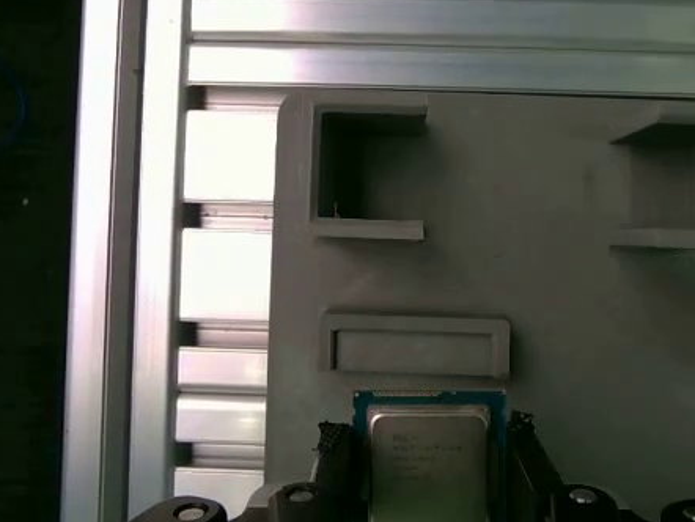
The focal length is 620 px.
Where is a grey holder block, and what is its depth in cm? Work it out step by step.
Pixel: (419, 345)
Opposite edges: (319, 340), (508, 349)
Apparent size = sqrt((508 - 319)^2 + (349 - 340)^2) = 189 px
True size: about 5.8 cm
Depth = focal length * true size / apparent size = 620 * 5.8 / 189 = 19.0 cm
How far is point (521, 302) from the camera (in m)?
0.200
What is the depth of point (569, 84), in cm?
20.9
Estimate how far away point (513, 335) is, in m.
0.200
